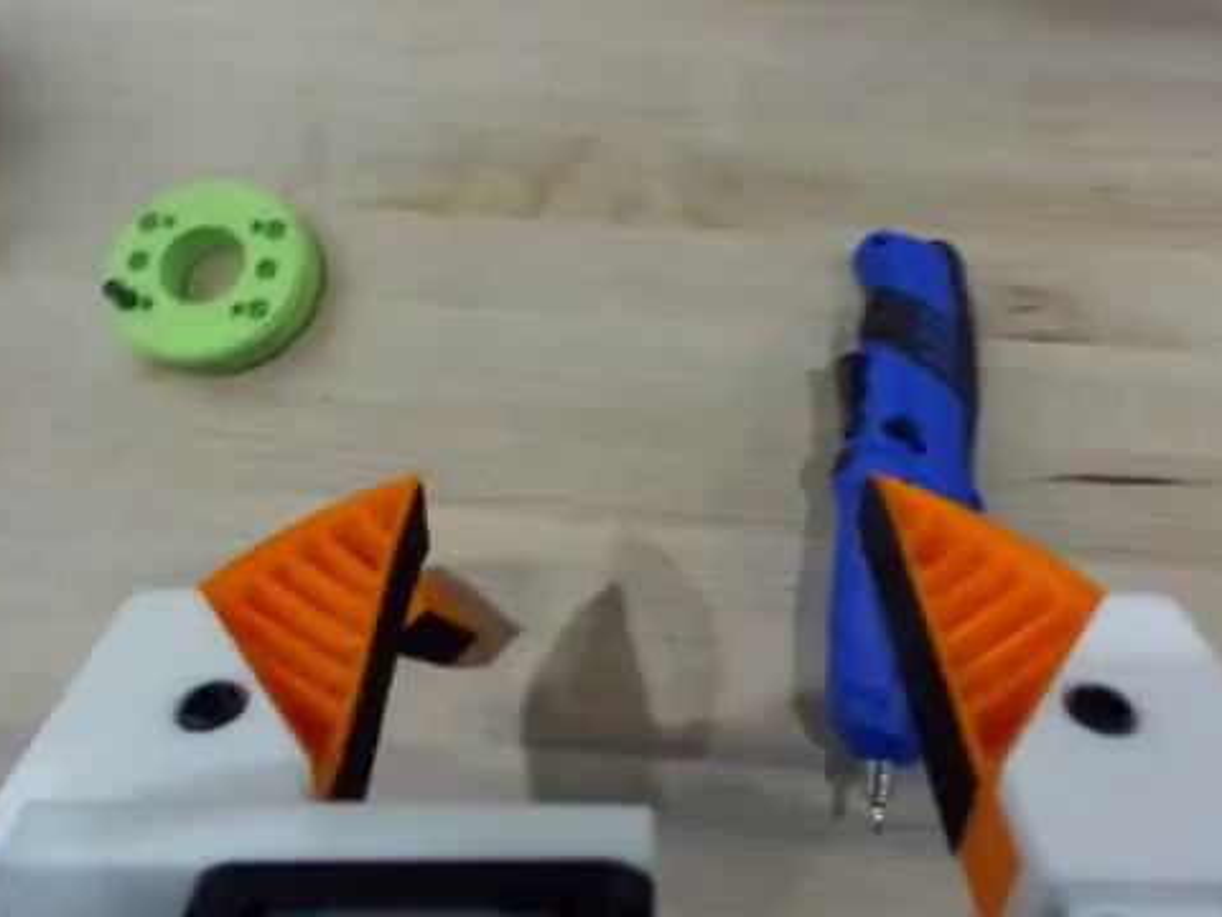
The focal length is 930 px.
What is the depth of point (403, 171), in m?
0.432
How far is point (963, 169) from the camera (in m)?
0.419
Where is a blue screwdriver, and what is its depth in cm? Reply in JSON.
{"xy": [907, 373], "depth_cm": 35.1}
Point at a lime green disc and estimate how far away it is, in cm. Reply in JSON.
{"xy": [210, 332], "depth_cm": 38.9}
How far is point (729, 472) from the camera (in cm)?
38.1
